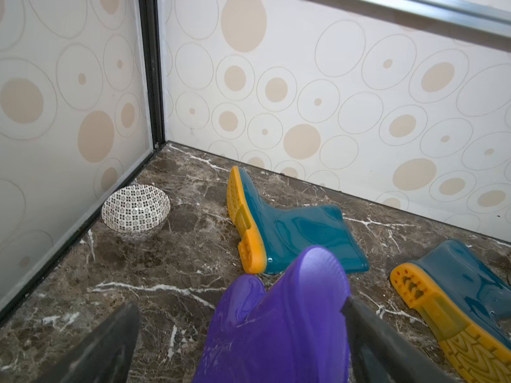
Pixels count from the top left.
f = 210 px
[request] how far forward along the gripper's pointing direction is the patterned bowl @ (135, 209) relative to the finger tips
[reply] 290 mm.
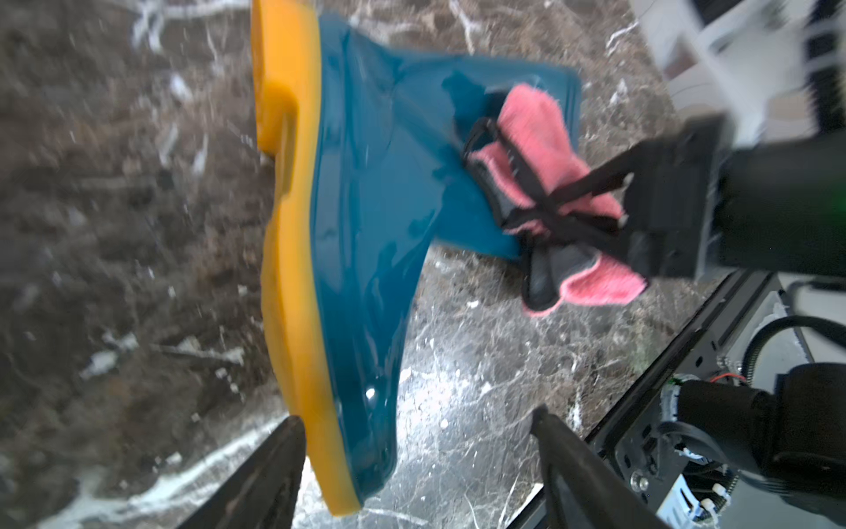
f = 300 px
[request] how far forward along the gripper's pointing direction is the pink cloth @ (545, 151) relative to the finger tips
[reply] 150 mm.
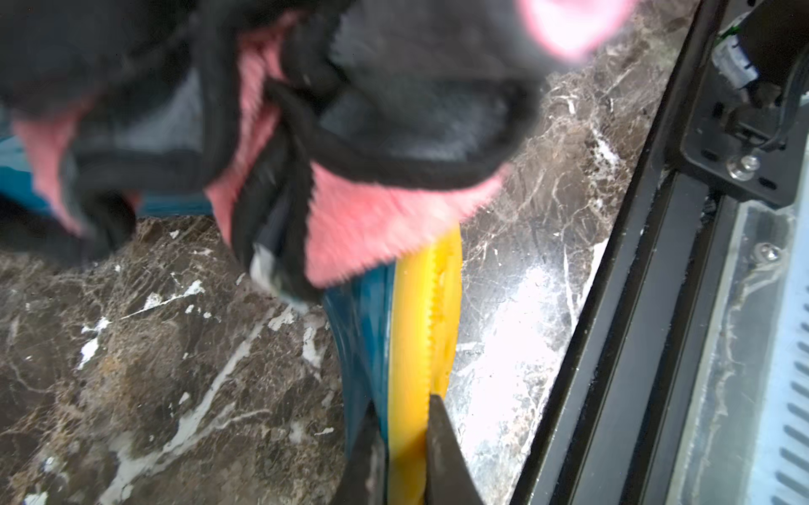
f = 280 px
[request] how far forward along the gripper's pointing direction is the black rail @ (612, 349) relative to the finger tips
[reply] 52 mm.
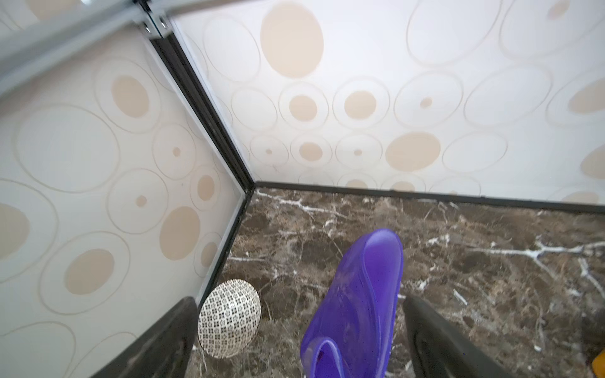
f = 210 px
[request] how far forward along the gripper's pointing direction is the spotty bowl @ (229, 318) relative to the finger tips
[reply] 169 mm.
